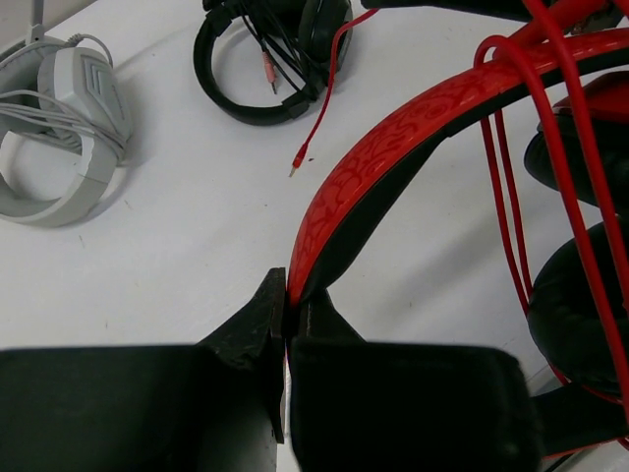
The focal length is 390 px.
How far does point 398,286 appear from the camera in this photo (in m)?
0.370

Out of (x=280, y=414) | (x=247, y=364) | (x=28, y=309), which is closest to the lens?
(x=247, y=364)

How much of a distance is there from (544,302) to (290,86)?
14.52 inches

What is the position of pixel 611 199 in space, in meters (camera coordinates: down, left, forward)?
(-0.012, -0.085, 0.110)

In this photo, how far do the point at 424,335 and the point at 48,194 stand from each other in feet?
1.471

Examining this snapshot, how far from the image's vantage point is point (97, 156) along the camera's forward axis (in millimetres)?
393

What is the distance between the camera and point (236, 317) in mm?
99

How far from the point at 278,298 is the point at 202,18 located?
51.3 centimetres

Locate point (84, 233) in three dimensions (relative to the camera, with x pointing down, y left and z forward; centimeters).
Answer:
(-0.7, 25.9, 43.0)

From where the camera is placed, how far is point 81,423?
3.0cm

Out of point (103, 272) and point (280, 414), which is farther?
point (103, 272)

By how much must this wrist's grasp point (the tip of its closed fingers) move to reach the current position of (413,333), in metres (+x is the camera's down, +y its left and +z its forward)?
(0.070, -0.097, 0.206)

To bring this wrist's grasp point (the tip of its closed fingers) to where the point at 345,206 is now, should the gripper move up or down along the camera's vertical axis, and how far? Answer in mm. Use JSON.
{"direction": "up", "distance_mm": 26}

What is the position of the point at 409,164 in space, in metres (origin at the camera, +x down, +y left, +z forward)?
(-0.020, -0.025, 0.102)

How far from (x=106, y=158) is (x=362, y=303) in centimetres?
30.4

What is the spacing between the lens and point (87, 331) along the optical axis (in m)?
0.395

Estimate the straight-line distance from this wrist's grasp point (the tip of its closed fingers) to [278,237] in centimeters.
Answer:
25.3

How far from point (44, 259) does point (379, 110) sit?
0.409 m

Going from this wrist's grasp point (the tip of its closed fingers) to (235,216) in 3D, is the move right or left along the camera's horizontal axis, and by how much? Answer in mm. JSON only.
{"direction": "left", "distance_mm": 78}

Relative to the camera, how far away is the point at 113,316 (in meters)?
0.397

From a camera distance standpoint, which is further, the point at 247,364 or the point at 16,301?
the point at 16,301

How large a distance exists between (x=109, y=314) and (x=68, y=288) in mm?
60

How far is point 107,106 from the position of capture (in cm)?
40.1

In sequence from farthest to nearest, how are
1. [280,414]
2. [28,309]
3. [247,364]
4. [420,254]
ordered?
[28,309] > [420,254] > [280,414] > [247,364]

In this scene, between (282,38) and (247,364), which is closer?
(247,364)

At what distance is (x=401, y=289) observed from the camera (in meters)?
0.369

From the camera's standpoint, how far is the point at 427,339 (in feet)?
1.156
